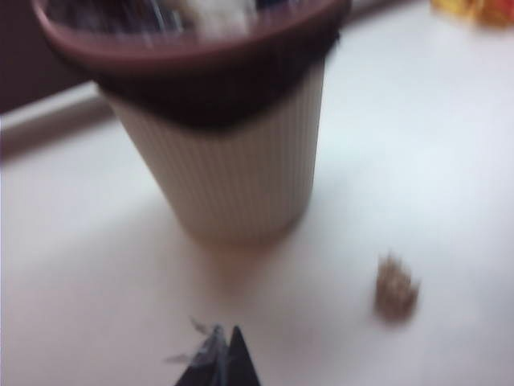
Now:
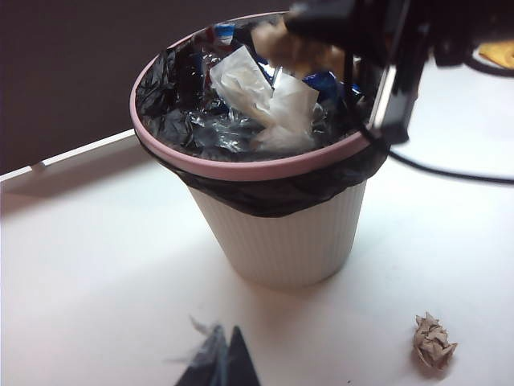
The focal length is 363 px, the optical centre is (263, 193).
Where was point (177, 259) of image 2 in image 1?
[122, 224]
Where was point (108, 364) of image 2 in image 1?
[42, 338]
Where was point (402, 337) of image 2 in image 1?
[365, 281]
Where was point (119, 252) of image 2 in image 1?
[55, 222]
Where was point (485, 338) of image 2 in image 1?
[450, 275]
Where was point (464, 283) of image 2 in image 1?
[426, 224]
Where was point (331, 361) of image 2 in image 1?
[292, 311]
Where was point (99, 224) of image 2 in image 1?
[34, 195]
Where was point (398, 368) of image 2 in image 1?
[363, 312]
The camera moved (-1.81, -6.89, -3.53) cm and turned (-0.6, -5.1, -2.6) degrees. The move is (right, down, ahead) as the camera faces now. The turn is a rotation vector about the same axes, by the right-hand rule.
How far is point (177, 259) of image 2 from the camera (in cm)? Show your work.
Same point in image 1: (122, 224)
Lens distortion: small
Corrected for the turn = (122, 224) rotated by (0.6, 5.1, 2.6) degrees = (157, 214)
Disparity in y = 214 - 259 = -45 px
Pixels from centre = 214 - 193 = 21 px
Depth = (focal length * move down - pixels from centre * move ahead) / disparity = (363 * (-6.89) - 21 * (-3.53)) / (-45) = (-2501.07 - (-74.13)) / (-45) = -2426.94 / (-45) = 53.9 cm
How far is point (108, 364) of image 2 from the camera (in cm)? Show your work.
Same point in image 1: (42, 338)
Lens distortion: small
Corrected for the turn = (42, 338) rotated by (0.6, 5.1, 2.6) degrees = (79, 318)
Disparity in y = 318 - 364 = -46 px
Pixels from centre = 318 - 193 = 125 px
Depth = (focal length * move down - pixels from centre * move ahead) / disparity = (363 * (-6.89) - 125 * (-3.53)) / (-46) = (-2501.07 - (-441.25)) / (-46) = -2059.82 / (-46) = 44.8 cm
